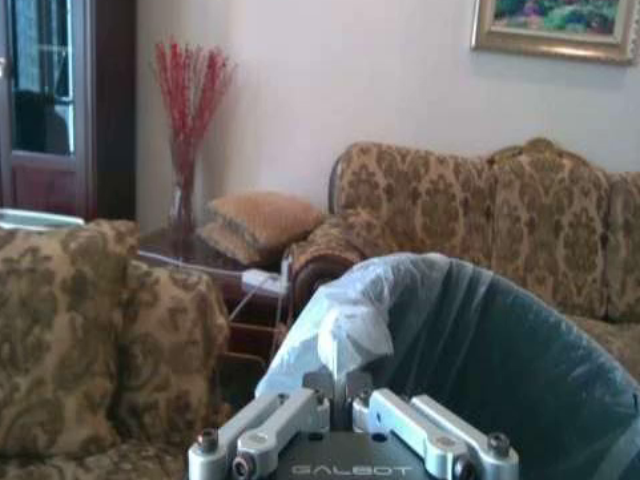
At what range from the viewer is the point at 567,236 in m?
2.043

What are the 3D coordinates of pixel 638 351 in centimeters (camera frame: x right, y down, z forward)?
(120.6, 31.8, 164.0)

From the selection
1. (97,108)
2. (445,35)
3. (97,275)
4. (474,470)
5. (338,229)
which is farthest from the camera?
(445,35)

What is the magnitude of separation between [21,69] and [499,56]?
2400mm

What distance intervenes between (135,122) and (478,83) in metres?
1.887

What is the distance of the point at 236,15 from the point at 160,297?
164.8 centimetres

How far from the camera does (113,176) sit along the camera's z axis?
2.242 meters

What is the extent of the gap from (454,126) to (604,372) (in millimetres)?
2196

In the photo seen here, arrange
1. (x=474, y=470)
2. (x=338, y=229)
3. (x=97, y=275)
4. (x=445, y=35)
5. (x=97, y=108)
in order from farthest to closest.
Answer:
(x=445, y=35), (x=97, y=108), (x=338, y=229), (x=97, y=275), (x=474, y=470)

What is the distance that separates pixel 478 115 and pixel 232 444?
240.0 centimetres

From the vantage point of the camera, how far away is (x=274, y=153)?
7.896 feet

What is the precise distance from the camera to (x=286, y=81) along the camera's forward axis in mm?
2361

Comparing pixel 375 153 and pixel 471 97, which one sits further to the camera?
pixel 471 97

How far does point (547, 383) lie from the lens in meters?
0.285

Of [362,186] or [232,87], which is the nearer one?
[362,186]

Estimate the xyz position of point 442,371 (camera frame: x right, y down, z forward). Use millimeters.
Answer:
(83, 67, 294)

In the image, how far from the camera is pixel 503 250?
205.9 centimetres

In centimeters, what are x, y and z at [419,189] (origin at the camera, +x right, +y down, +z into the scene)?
(47.7, -18.4, 207.3)

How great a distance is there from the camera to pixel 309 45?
7.647 ft

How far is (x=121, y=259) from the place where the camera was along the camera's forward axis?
39.79 inches

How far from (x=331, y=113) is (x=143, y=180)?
1118 mm

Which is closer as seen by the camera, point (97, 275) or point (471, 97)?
point (97, 275)

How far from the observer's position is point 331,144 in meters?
2.381
